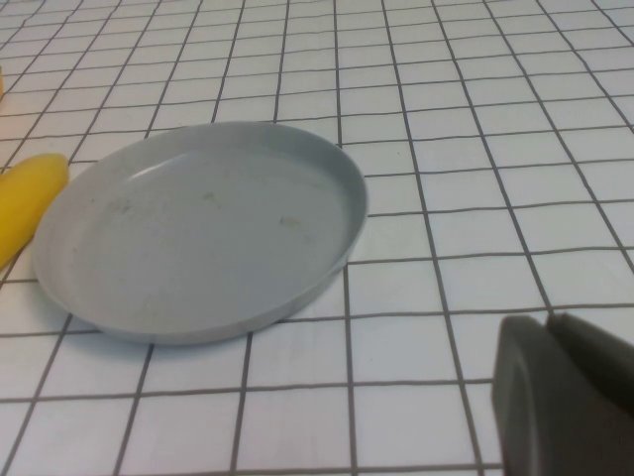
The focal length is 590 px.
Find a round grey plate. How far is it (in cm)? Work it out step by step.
Pixel: (199, 233)
Edge pixels: (33, 255), (365, 213)
Apparent size = √((365 − 33)² + (255 − 213)²) = 335 px
Actual size ≈ 17.6 cm
Depth = focal length × actual size ÷ apparent size = 590 × 17.6 ÷ 335 = 31.0 cm
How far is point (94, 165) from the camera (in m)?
0.37
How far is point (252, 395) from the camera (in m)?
0.26
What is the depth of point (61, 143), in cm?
42.8
